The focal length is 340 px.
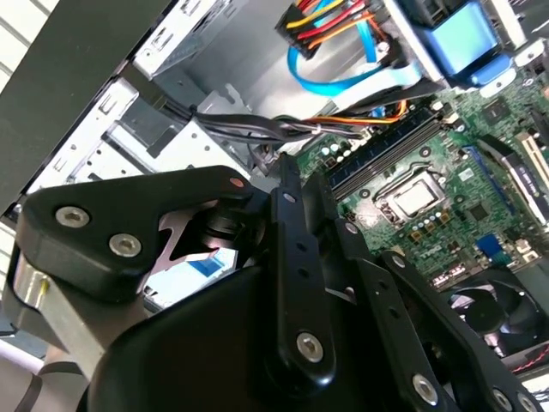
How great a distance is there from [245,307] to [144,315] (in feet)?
0.070

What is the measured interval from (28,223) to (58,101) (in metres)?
0.139

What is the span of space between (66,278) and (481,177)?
15.56 inches

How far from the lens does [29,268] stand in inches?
2.74

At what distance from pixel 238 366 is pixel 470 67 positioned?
0.627 ft

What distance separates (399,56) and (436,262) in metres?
0.283

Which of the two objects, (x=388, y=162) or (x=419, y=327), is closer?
(x=419, y=327)

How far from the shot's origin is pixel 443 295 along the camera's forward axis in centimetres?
37.5

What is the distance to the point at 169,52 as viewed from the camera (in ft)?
0.545

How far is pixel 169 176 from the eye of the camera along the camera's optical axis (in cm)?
9.9

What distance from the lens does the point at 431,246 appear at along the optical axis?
1.343 feet

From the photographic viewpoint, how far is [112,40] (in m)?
0.159

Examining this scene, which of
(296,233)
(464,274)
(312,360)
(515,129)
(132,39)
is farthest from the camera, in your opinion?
(464,274)

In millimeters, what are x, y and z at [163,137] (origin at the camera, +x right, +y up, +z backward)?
(-70, 42, -216)

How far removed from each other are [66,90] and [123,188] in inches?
4.83

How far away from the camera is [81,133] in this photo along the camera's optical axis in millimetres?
190

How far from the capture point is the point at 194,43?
28.5 centimetres

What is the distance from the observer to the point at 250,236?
0.112 metres

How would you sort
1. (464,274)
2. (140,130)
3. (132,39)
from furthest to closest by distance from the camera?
(464,274), (140,130), (132,39)

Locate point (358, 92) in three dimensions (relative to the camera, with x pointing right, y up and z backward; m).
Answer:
(0.036, 0.047, -0.141)

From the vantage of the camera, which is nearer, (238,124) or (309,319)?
(309,319)

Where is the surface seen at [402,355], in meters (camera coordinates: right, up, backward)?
(0.027, -0.032, -0.071)

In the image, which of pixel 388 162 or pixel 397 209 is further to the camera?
pixel 397 209
